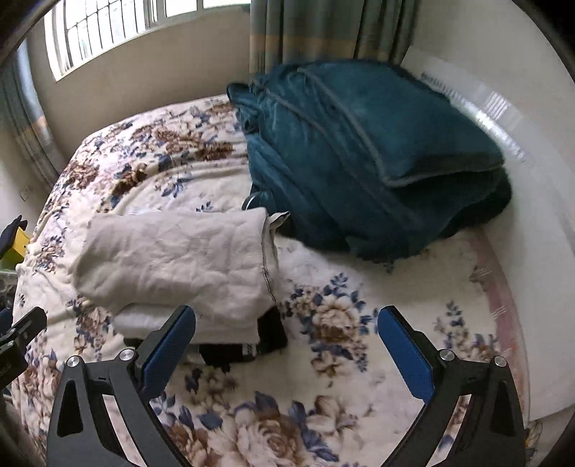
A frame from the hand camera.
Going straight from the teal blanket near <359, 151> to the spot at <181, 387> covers 57.0 centimeters.
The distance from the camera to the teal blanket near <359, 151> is 34.4 centimeters.
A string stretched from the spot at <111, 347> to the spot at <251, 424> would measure 30.7 centimeters.
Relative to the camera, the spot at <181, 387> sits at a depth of 34.1 centimeters.
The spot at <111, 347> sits 27.7 centimeters from the camera.
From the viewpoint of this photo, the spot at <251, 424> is 31.8 centimeters away.
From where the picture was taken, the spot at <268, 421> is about 32.6 centimeters away.
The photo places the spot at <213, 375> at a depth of 36.9 centimeters.
